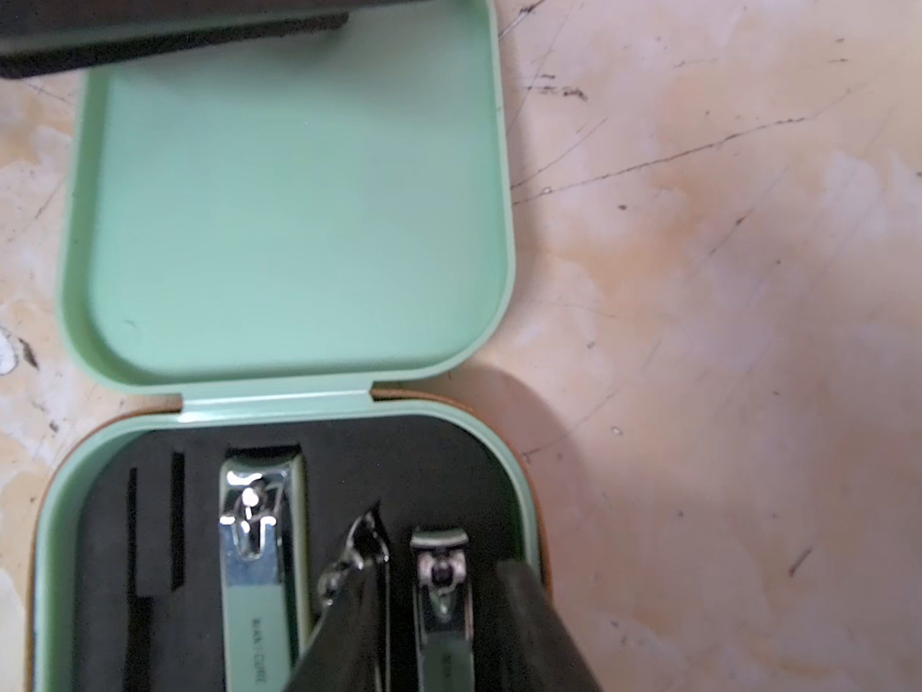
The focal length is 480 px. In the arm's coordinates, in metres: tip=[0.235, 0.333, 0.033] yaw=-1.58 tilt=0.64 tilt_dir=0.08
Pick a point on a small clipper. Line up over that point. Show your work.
Small clipper: pixel (443, 627)
Spot straight below the gripper: (435, 593)
Gap right in the picture ≈ 0.002 m
Gap up in the picture ≈ -0.008 m
Picture right, in the arm's axes = (cos(yaw), sin(yaw)) = (cos(-1.58), sin(-1.58)) = (-0.009, -1.000)
Picture up, in the arm's axes = (-sin(yaw), cos(yaw)) = (1.000, -0.009)
Move = gap right * picture right + gap up * picture up = 0.002 * (-0.009, -1.000) + (-0.008) * (1.000, -0.009) = (-0.008, -0.002) m
New position = tip + move = (0.235, 0.333) + (-0.008, -0.002) = (0.227, 0.331) m
Length of the move = sqrt((-0.008)^2 + (-0.002)^2) = 0.008 m
Lined up before the move (within 0.02 m)? 0.008 < 0.02, so yes
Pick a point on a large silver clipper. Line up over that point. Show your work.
Large silver clipper: pixel (257, 582)
Spot straight below the gripper: (435, 593)
Gap right in the picture ≈ -0.039 m
Gap up in the picture ≈ 0.002 m
Picture right, in the arm's axes = (cos(yaw), sin(yaw)) = (cos(-1.58), sin(-1.58)) = (-0.009, -1.000)
Picture up, in the arm's axes = (-sin(yaw), cos(yaw)) = (1.000, -0.009)
Move = gap right * picture right + gap up * picture up = -0.039 * (-0.009, -1.000) + 0.002 * (1.000, -0.009) = (0.002, 0.039) m
New position = tip + move = (0.235, 0.333) + (0.002, 0.039) = (0.237, 0.372) m
Length of the move = sqrt(0.002^2 + 0.039^2) = 0.039 m
Lined up before the move (within 0.02 m)? 0.039 >= 0.02, so no
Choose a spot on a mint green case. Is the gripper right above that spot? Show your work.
Mint green case: pixel (290, 209)
Spot straight below the gripper: (435, 593)
Gap right in the picture ≈ -0.037 m
Gap up in the picture ≈ 0.083 m
Picture right, in the arm's axes = (cos(yaw), sin(yaw)) = (cos(-1.58), sin(-1.58)) = (-0.009, -1.000)
Picture up, in the arm's axes = (-sin(yaw), cos(yaw)) = (1.000, -0.009)
Move = gap right * picture right + gap up * picture up = -0.037 * (-0.009, -1.000) + 0.083 * (1.000, -0.009) = (0.083, 0.036) m
New position = tip + move = (0.235, 0.333) + (0.083, 0.036) = (0.318, 0.369) m
Length of the move = sqrt(0.083^2 + 0.036^2) = 0.090 m
Lined up (within 0.02 m)? 0.090 >= 0.02, so no
